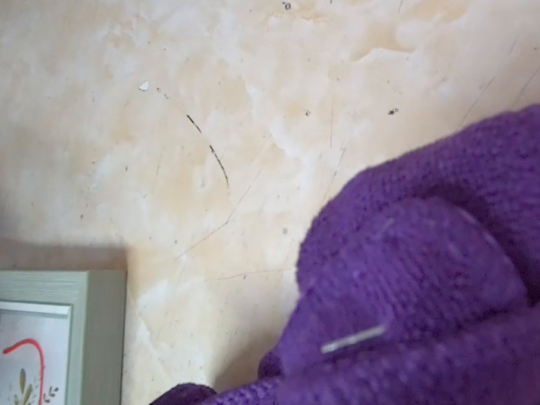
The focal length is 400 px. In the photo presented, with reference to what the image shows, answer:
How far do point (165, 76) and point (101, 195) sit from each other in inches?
2.99

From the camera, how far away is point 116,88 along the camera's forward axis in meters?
0.274

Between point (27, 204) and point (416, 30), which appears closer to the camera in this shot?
point (416, 30)

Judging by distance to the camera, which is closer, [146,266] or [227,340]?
[227,340]

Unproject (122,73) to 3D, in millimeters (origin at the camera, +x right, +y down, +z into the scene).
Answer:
(-84, -72, 273)

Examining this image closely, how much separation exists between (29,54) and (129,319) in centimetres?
21.8

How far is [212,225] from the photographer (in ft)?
0.682

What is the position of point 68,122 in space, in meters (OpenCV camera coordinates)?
(-0.125, -0.048, 0.302)

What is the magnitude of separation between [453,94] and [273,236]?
0.312 feet

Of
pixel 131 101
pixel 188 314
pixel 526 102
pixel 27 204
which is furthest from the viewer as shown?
pixel 27 204

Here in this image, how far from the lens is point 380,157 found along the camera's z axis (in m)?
0.157

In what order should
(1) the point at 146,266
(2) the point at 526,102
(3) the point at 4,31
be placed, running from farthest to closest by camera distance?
(3) the point at 4,31, (1) the point at 146,266, (2) the point at 526,102

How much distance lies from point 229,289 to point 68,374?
98 mm

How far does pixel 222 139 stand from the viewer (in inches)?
8.35

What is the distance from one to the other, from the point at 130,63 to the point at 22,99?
0.388 feet

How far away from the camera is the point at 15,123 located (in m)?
0.345

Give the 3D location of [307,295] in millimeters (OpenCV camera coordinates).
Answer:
(7, 15, 67)

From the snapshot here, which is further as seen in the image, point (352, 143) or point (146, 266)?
point (146, 266)

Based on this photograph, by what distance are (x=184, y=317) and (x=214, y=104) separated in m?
0.101

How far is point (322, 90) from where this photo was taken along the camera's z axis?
0.179 meters

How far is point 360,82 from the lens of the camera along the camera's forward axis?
168 mm

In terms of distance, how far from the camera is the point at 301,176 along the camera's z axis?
7.06 inches

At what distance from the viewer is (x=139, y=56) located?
0.870ft
